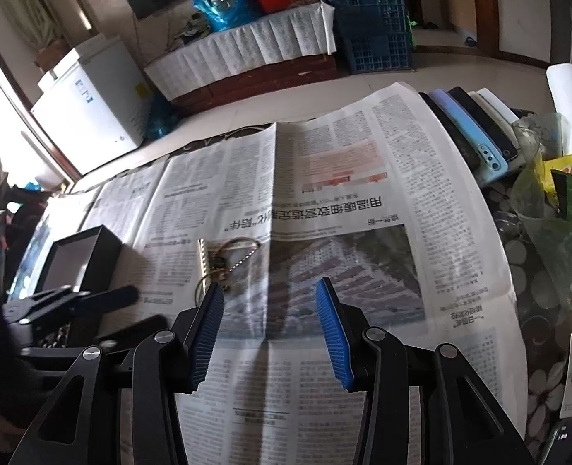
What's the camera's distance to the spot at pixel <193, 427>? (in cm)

Close to 14.5cm.

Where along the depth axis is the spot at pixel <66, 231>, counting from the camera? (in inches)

Maybe 14.8in.

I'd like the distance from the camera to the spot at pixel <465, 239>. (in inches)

The camera is 6.4in from the spot at pixel <465, 239>.

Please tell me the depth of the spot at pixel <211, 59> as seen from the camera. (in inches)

That's 47.8in.

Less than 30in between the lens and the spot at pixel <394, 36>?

nope

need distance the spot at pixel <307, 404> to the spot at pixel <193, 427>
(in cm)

It's about 9.2cm.

